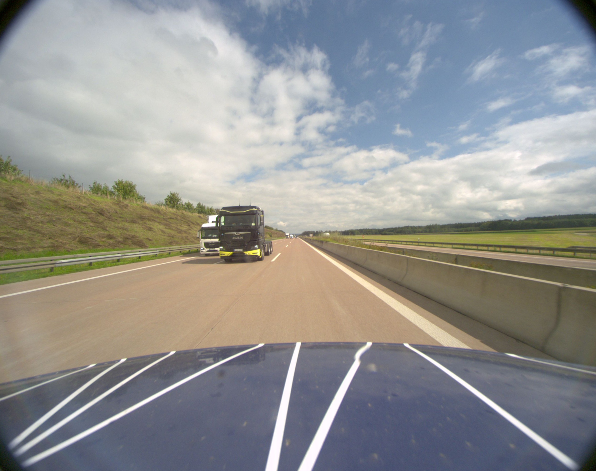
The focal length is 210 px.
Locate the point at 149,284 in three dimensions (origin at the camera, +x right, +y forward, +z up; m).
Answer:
(-5.80, 8.08, -1.80)

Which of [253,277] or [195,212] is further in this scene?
[195,212]

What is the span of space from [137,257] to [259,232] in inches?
426

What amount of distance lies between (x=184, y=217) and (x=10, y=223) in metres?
31.6

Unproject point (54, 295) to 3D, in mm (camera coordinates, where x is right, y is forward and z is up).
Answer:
(-8061, 6892, -1904)

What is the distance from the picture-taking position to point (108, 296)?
656cm

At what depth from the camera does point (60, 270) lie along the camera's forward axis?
12.9 meters

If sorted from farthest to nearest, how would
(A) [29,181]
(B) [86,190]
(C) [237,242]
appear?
1. (B) [86,190]
2. (A) [29,181]
3. (C) [237,242]

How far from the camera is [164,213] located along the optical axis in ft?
130

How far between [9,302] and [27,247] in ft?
38.0

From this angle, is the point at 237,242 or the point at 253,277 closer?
the point at 253,277

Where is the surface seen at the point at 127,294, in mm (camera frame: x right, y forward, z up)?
(-5467, 6686, -1808)

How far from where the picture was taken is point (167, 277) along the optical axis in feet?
30.8

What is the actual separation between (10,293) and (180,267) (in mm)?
6146

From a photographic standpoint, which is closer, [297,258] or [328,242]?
[297,258]

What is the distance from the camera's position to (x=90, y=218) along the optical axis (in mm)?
21588

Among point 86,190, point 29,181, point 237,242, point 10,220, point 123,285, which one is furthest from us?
point 86,190

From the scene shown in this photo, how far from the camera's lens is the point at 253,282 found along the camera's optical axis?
7.68 meters

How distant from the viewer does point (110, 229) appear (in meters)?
22.4

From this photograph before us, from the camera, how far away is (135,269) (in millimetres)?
12580

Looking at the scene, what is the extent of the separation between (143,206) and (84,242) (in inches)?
808

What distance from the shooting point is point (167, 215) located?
128ft

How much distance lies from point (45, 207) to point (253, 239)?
21428mm
